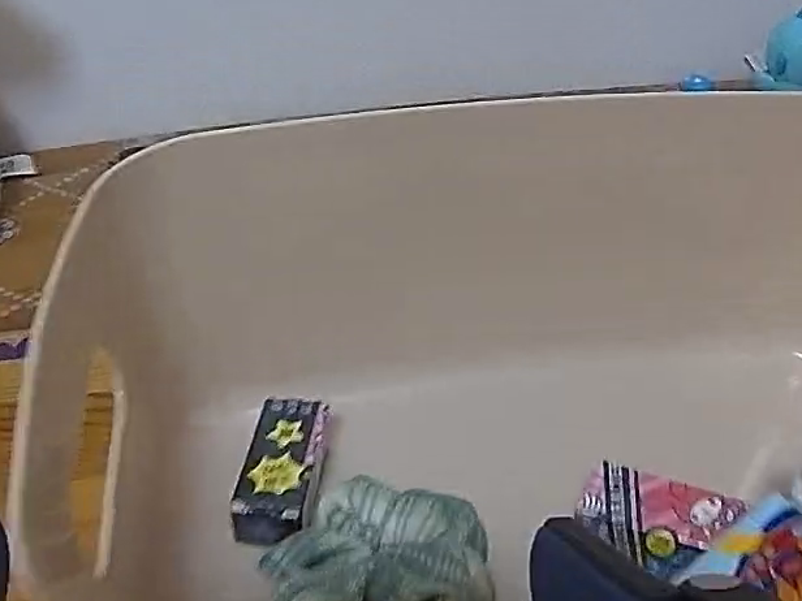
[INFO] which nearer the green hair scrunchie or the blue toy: The green hair scrunchie
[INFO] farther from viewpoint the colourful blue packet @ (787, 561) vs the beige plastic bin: The beige plastic bin
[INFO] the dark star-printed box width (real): 3 centimeters
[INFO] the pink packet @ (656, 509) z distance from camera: 29 centimeters
